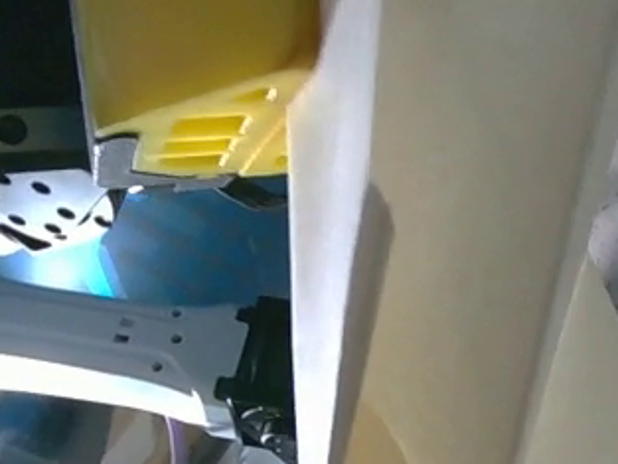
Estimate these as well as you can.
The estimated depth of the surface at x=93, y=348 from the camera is 17 in.
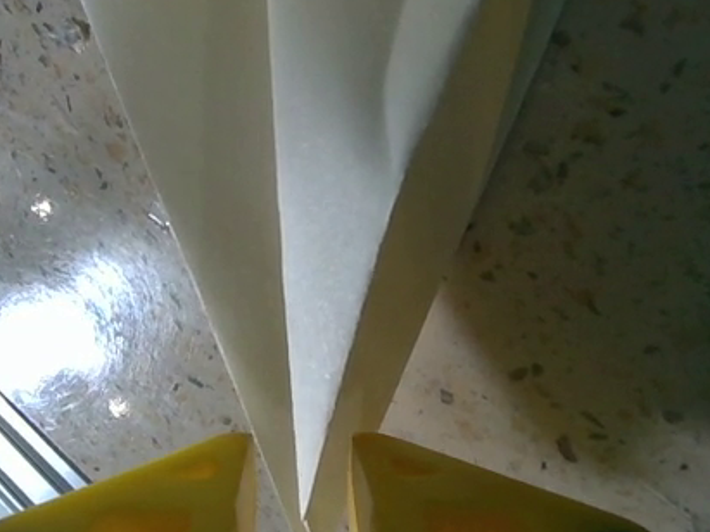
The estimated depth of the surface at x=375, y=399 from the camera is 4 in.
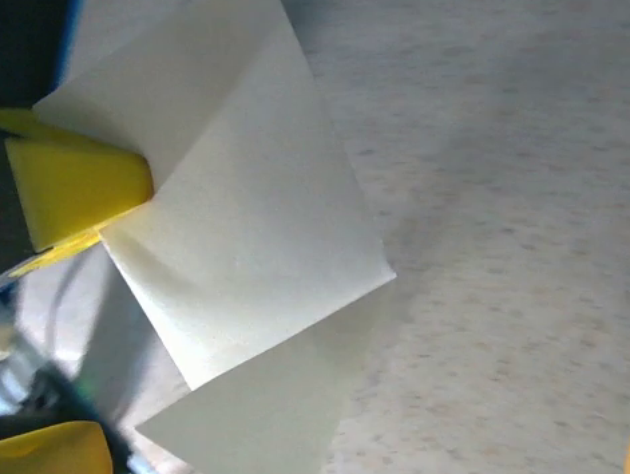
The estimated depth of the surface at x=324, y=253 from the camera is 6 in.
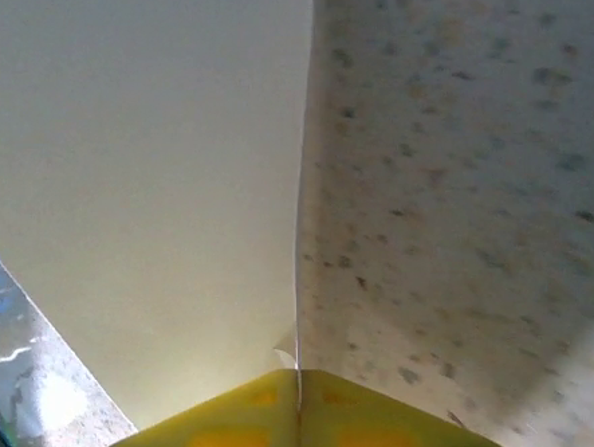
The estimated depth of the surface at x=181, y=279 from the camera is 5 in.
